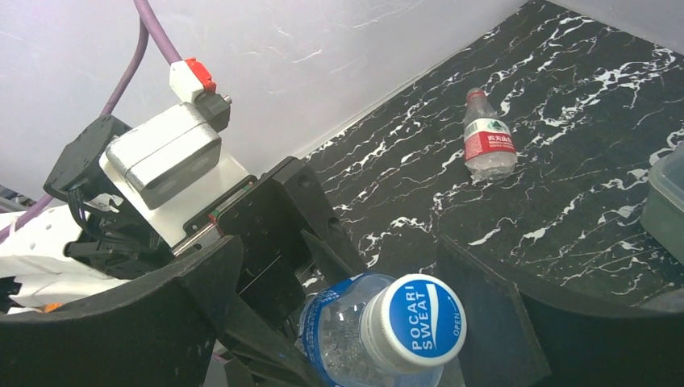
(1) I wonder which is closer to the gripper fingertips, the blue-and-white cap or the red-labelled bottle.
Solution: The blue-and-white cap
